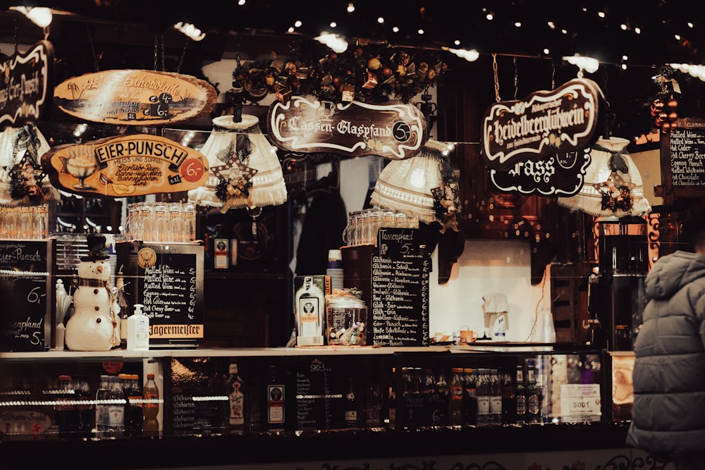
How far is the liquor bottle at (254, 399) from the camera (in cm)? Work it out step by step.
Endpoints: (252, 374), (253, 432)
Real size ≈ 35.8 cm
Size in the image = √((253 − 252)² + (432 − 374)²) = 58 px
Focal length ≈ 920 px
Depth = focal length × real size ÷ size in the image = 920 × 35.8 ÷ 58 = 567.9 cm
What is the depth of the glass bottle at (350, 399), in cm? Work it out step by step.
Endpoints: (350, 377), (351, 426)
Real size ≈ 30.8 cm
Size in the image = √((351 − 350)² + (426 − 377)²) = 49 px
Depth = focal length × real size ÷ size in the image = 920 × 30.8 ÷ 49 = 578.3 cm
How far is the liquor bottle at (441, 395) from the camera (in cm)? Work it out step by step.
Endpoints: (442, 372), (440, 425)
Real size ≈ 34.3 cm
Size in the image = √((442 − 440)² + (425 − 372)²) = 53 px
Depth = focal length × real size ÷ size in the image = 920 × 34.3 ÷ 53 = 595.4 cm
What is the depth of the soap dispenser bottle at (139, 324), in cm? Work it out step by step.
Endpoints: (139, 303), (137, 351)
Real size ≈ 28.3 cm
Size in the image = √((139 − 137)² + (351 − 303)²) = 48 px
Depth = focal length × real size ÷ size in the image = 920 × 28.3 ÷ 48 = 542.4 cm
